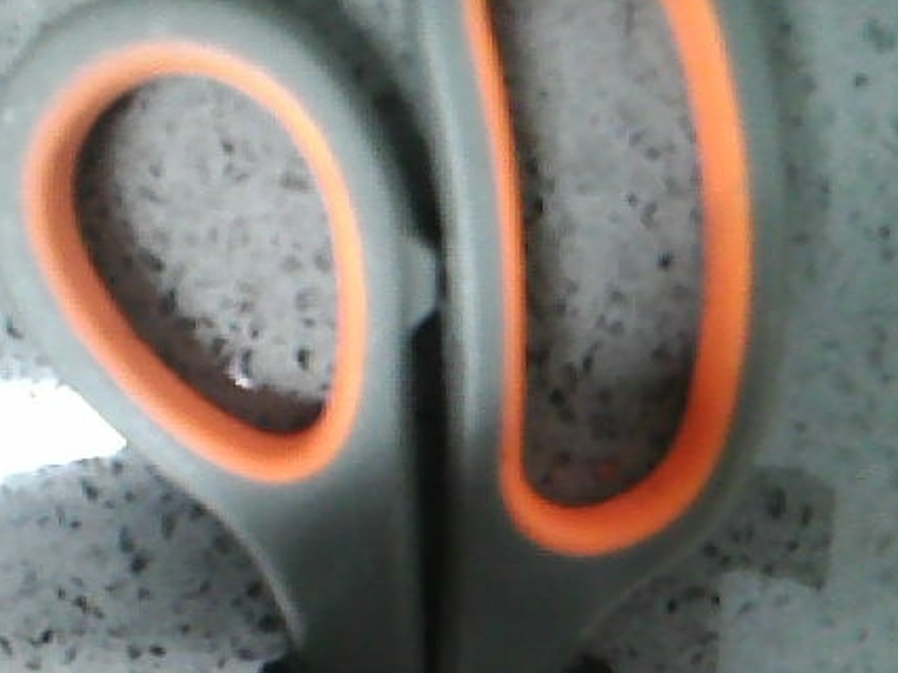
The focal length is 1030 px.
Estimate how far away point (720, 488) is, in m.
0.10
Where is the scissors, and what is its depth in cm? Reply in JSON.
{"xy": [440, 594], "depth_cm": 10.4}
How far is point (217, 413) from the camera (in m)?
0.10
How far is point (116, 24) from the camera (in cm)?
9.0
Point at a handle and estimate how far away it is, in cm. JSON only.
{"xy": [318, 499], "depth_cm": 9.9}
